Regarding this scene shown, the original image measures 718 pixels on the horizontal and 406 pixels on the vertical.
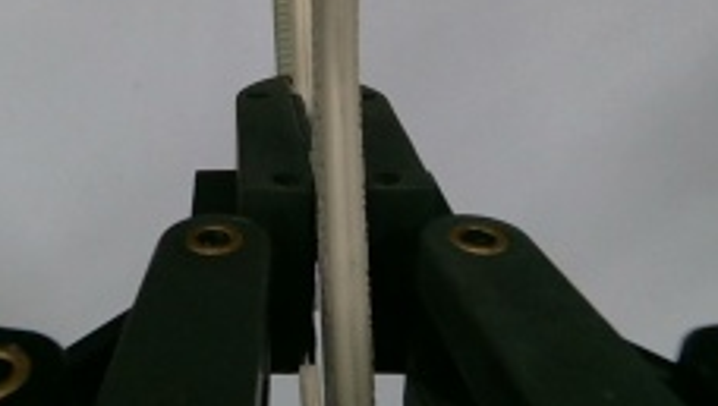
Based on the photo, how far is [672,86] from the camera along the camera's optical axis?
32.4 cm

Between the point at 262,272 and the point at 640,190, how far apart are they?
264mm

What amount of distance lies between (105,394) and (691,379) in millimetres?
52

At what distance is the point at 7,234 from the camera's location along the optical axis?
273mm

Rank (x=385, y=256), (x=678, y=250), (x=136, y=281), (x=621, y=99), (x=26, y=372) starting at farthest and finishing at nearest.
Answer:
1. (x=621, y=99)
2. (x=678, y=250)
3. (x=136, y=281)
4. (x=385, y=256)
5. (x=26, y=372)

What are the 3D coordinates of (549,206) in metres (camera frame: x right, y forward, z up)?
(0.077, 0.298, 0.000)

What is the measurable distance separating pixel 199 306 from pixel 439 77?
0.265 meters

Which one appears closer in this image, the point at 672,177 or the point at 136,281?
the point at 136,281

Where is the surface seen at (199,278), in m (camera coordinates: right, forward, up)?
(-0.017, 0.070, -0.008)

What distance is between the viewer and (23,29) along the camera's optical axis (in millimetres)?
310

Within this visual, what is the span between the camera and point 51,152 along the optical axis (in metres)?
0.288

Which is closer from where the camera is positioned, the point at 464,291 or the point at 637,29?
the point at 464,291

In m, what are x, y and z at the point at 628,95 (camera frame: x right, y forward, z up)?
(0.118, 0.321, 0.049)

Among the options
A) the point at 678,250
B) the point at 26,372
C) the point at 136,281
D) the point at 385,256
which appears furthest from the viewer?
the point at 678,250

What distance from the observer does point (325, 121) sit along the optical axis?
0.077 metres

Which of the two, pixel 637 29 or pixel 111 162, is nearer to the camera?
pixel 111 162

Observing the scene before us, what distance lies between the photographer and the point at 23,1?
31.6 cm

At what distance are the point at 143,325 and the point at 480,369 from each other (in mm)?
32

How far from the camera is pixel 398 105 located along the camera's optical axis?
0.310m

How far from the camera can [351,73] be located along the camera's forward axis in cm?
7.6

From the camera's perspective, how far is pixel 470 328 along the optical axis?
0.226 ft

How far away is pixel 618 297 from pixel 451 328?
0.763 feet

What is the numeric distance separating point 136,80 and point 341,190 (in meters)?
0.254
